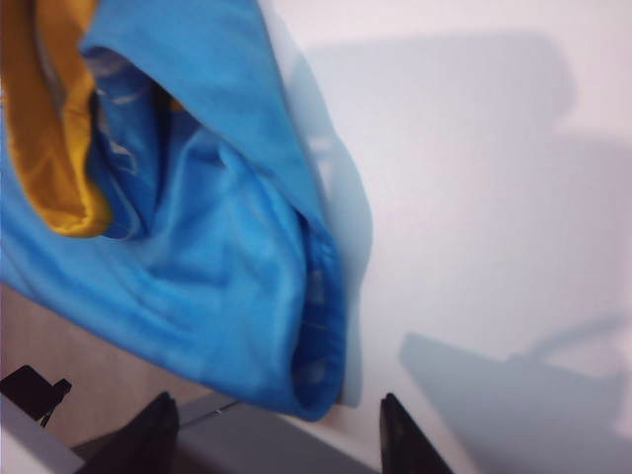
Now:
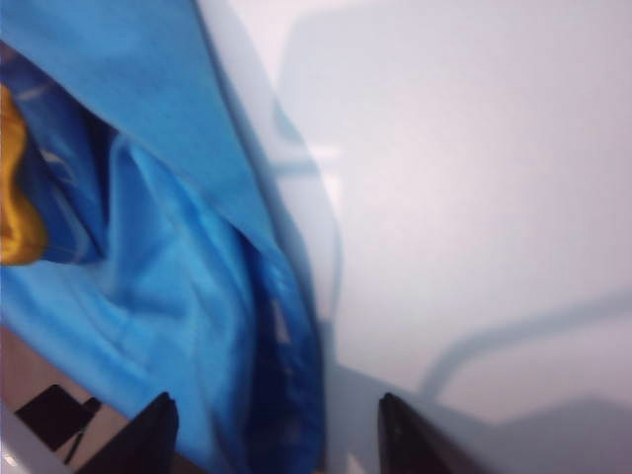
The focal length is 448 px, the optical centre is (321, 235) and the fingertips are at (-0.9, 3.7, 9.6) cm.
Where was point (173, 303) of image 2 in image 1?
[216, 274]
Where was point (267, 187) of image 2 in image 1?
[318, 182]
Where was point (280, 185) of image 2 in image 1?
[324, 180]
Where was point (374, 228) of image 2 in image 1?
[396, 219]
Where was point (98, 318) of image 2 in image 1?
[135, 288]
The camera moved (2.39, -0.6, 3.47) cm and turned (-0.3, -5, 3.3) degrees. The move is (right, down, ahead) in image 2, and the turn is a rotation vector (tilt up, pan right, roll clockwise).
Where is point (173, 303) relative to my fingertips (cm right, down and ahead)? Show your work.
In image 1: (216, 274)
Lens distortion: small
Without the rotation = (216, 274) rotated by (0.3, 5, -3.3) degrees = (259, 276)
Disparity in x = 259 - 173 = 86 px
Pixels from centre = 259 - 321 = -62 px
Depth = (focal length · move right - pixels from centre · move ahead) / disparity = (448 · 2.39 - (-62) · 3.47) / 86 = (1070.72 - (-215.14)) / 86 = 1285.86 / 86 = 15.0 cm
Right of the camera = (x - centre x) · depth / focal length = (173 - 321) · 15.0 / 448 = -5.0 cm
Down from the camera = (y - centre y) · depth / focal length = (303 - 235) · 15.0 / 448 = 2.3 cm
Offset = (right, down, depth) - fingertips = (-5.0, 2.3, 15.0) - (-0.9, 3.7, 9.6) = (-4.1, -1.4, 5.4) cm
Between the fingers? no
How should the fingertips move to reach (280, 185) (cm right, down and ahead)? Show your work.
In image 1: (324, 180)
Lens distortion: small
Without the rotation = (324, 180) rotated by (0.3, 5, -3.3) degrees = (360, 176)
Disparity in x = 360 - 280 = 80 px
Pixels from centre = 360 - 321 = 39 px
Depth = (focal length · move right - pixels from centre · move ahead) / disparity = (448 · 2.39 - 39 · 3.47) / 80 = (1070.72 - 135.33) / 80 = 935.39 / 80 = 11.7 cm
Right of the camera = (x - centre x) · depth / focal length = (280 - 321) · 11.7 / 448 = -1.1 cm
Down from the camera = (y - centre y) · depth / focal length = (185 - 235) · 11.7 / 448 = -1.3 cm
Offset = (right, down, depth) - fingertips = (-1.1, -1.3, 11.7) - (-0.9, 3.7, 9.6) = (-0.2, -5.0, 2.1) cm
Between the fingers? no
